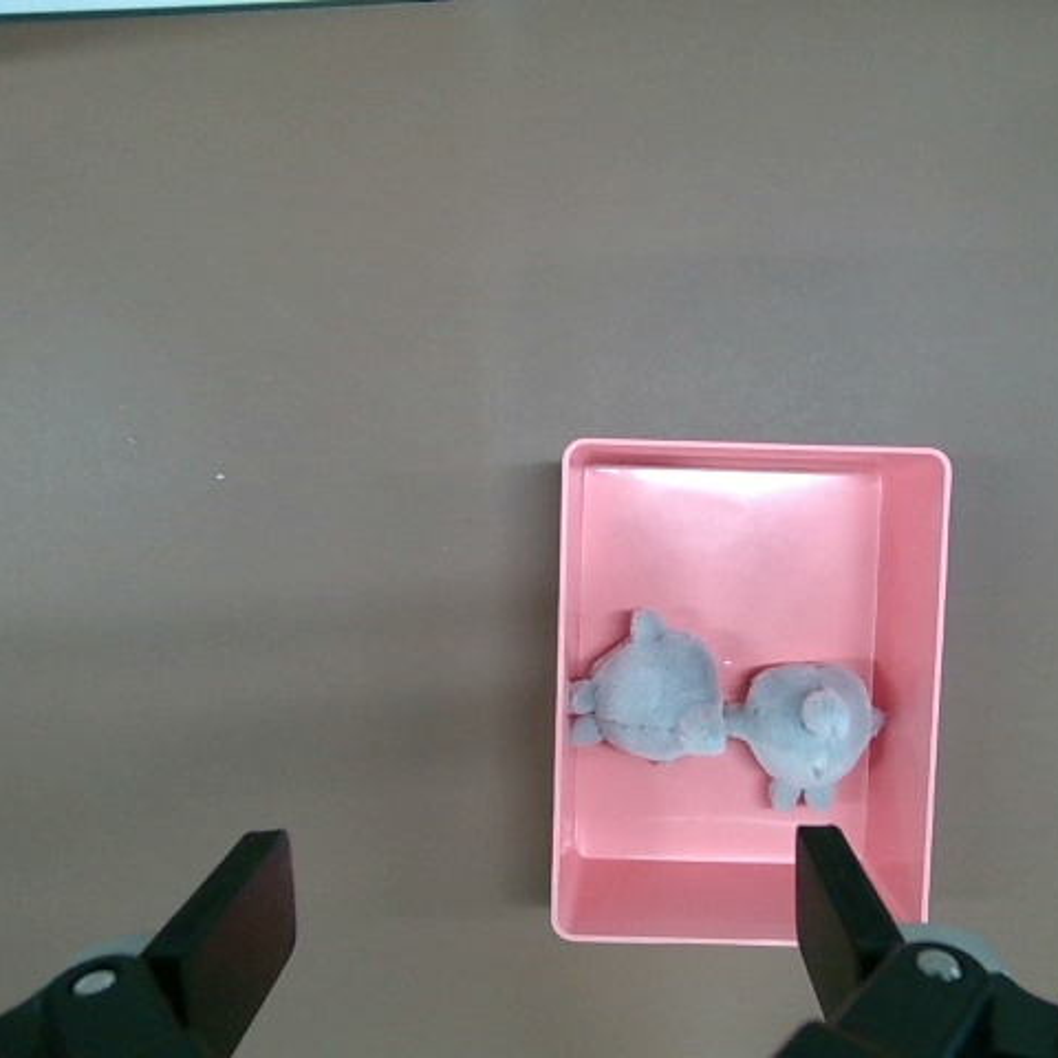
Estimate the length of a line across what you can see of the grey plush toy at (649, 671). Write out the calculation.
Real size ≈ 10.0 cm
Opposite edges: (649, 611), (649, 759)
Size in the image = 759 − 611 = 148 px
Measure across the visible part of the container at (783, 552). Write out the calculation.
Real size ≈ 24.8 cm
Opposite edges: (558, 688), (937, 700)
Size in the image = √((937 − 558)² + (700 − 688)²) = 379 px
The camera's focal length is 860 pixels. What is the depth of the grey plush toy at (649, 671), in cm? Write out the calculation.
Distance = focal length × real size / size in the image = 860 × 10.0 / 148 = 58.1 cm
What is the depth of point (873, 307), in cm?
61.6
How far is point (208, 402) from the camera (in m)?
0.624
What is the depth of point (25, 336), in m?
0.622
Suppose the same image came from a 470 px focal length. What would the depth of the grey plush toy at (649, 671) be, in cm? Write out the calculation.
Distance = focal length × real size / size in the image = 470 × 10.0 / 148 = 31.8 cm
